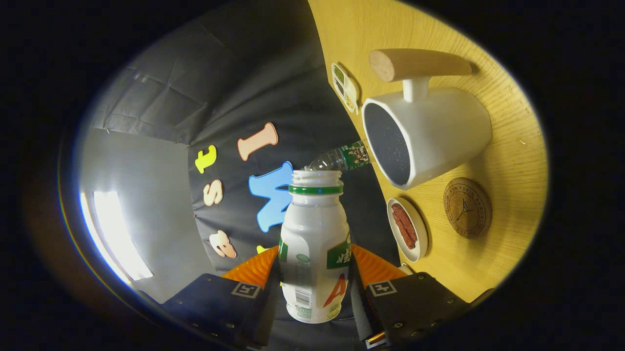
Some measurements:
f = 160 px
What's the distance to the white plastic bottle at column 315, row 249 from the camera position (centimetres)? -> 9.6 centimetres or so.
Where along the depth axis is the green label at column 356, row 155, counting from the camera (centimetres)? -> Somewhere near 34.0 centimetres.
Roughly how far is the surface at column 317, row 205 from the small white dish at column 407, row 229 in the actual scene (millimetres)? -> roughly 315 millimetres
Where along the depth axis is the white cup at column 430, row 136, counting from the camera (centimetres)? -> Maybe 6.4 centimetres.
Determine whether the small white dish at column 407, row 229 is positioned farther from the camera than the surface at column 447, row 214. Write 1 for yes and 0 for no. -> 1
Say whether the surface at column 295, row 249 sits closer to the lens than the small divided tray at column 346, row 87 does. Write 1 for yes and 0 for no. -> 1
